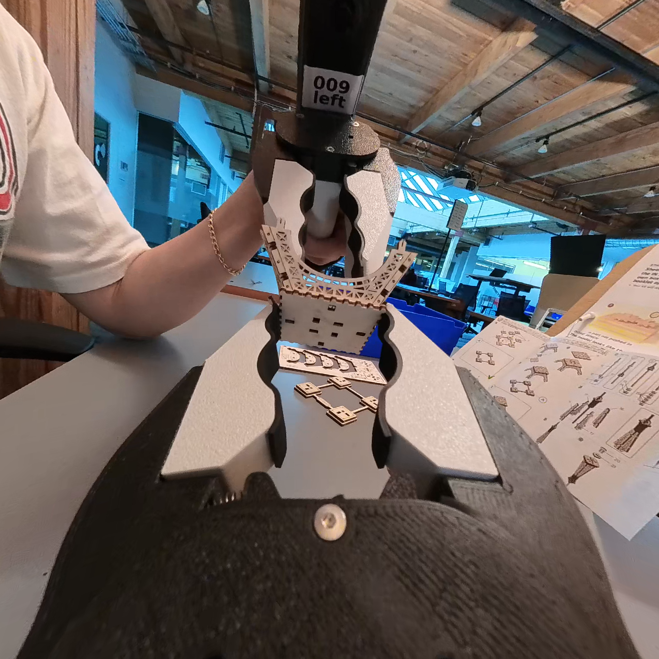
Who is nearer to the camera, the sheet at (x=331, y=363) or the booklet at (x=570, y=392)?
Answer:
That would be the booklet.
Who is nearer to the camera, point (x=85, y=84) or point (x=321, y=96)?
Answer:
That would be point (x=321, y=96).
Who is nearer to the camera, point (x=241, y=306) or point (x=85, y=322)?
Answer:
That would be point (x=241, y=306).
Who is nearer to the camera, point (x=78, y=97) or point (x=175, y=122)?
Answer:
That would be point (x=78, y=97).
Is point (x=38, y=68) less than 0.5 m out from the lens? Yes or no?
Answer:
yes
